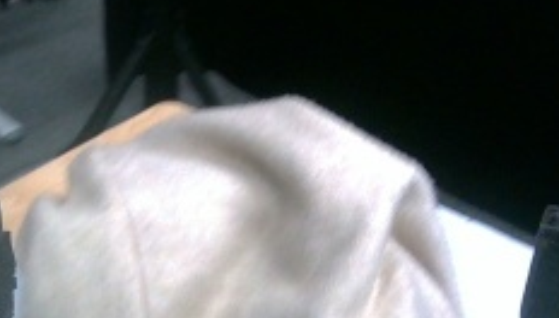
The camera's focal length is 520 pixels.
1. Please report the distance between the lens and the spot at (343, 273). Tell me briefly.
Estimated at 0.6 feet.
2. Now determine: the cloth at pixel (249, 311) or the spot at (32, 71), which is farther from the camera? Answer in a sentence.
The more distant is the spot at (32, 71).
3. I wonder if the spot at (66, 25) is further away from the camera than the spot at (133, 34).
yes
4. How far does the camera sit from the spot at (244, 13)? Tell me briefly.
Roughly 4.0 feet from the viewpoint.
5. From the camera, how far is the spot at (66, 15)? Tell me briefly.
Somewhere near 7.1 feet.
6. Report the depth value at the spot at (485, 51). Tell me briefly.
About 3.2 feet from the camera.
